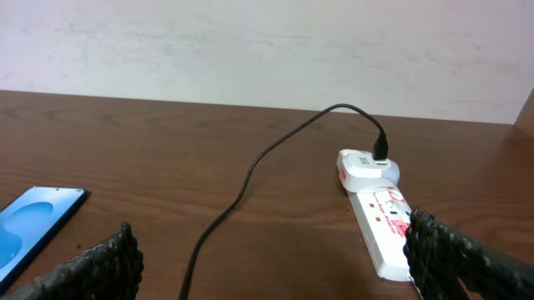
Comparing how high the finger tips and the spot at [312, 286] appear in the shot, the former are higher.
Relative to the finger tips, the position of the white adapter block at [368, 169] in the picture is higher.
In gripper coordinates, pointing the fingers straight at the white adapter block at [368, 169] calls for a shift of 0.124 metres to the right and 0.088 metres down.
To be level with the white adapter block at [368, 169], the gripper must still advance 0.217 metres.
